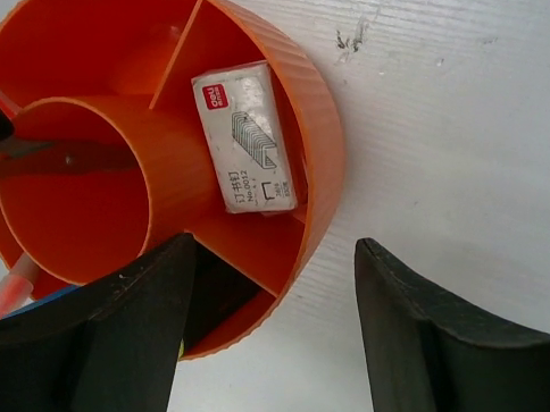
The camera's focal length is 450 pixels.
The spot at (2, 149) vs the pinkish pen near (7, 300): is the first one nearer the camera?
yes

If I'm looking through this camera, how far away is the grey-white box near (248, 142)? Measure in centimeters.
about 16 centimeters

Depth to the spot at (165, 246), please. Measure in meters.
about 0.13 meters

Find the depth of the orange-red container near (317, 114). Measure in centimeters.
about 17 centimeters

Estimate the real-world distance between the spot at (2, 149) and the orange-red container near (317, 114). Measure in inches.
about 4 inches

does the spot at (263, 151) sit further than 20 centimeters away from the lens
no

